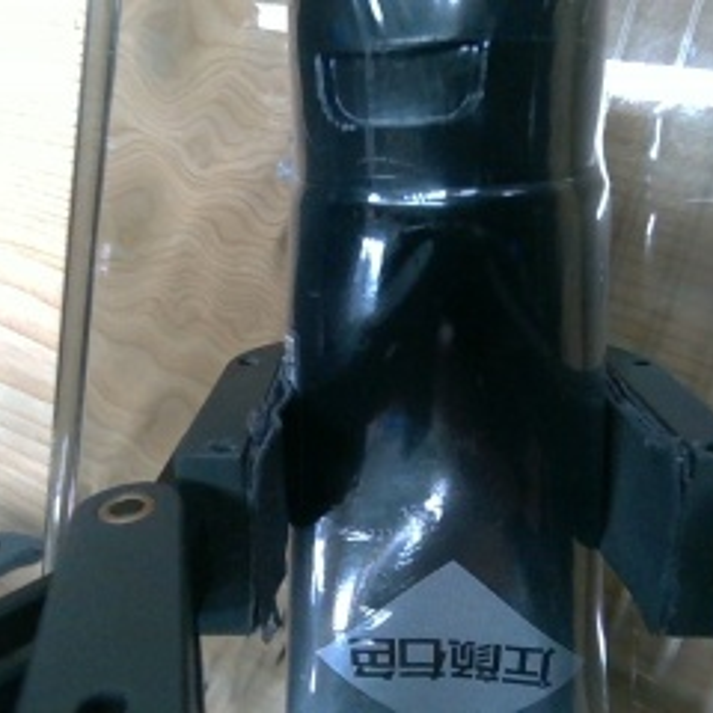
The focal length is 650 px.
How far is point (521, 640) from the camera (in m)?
0.078
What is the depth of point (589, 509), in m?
0.085
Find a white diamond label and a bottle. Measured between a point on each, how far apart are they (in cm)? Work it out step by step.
White diamond label: pixel (447, 655), depth ≈ 7.8 cm
Bottle: pixel (447, 343), depth ≈ 7.6 cm
Difference across the image ≈ 3.8 cm
Depth difference = 7.8 - 7.6 = 0.2 cm
Distance = √(difference across the image² + depth difference²) = √(3.8² + 0.2²) = 3.8 cm
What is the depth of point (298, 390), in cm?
8.4
